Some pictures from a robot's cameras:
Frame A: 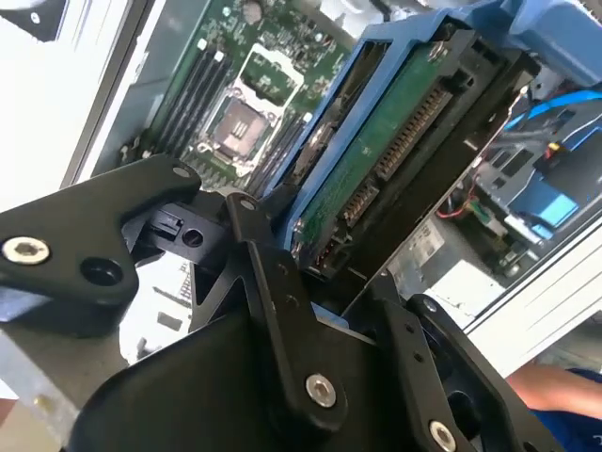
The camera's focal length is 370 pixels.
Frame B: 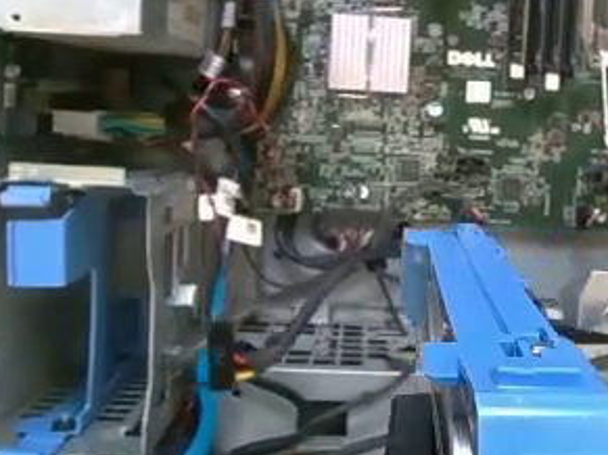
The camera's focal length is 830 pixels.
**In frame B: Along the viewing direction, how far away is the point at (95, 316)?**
Roughly 390mm.

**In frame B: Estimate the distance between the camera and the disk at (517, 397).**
109mm.

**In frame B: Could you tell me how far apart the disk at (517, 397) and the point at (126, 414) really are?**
That's roughly 324mm.

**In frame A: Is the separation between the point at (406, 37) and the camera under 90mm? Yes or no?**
No

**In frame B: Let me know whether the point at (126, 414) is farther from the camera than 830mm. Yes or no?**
No

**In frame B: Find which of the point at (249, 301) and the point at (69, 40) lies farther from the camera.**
The point at (249, 301) is the farther one.

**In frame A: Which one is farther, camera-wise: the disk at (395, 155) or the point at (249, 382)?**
The disk at (395, 155).

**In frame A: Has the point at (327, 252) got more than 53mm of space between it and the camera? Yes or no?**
Yes

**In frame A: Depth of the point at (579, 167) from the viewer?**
The point at (579, 167) sits about 378mm away.

